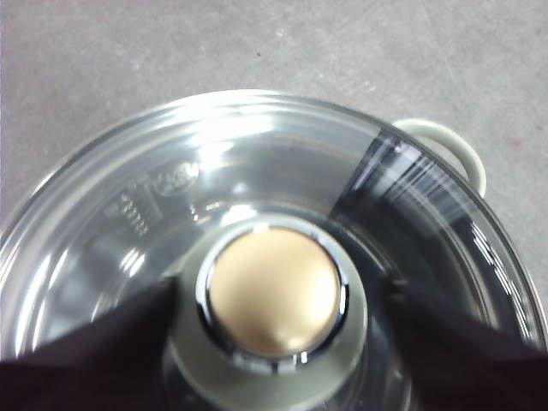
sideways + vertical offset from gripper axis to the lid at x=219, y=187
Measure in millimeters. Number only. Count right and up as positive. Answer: [-33, 6]
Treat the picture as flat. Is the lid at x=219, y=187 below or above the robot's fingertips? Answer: above
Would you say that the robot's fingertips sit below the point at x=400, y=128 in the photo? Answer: yep
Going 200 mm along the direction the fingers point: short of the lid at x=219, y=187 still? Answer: nope
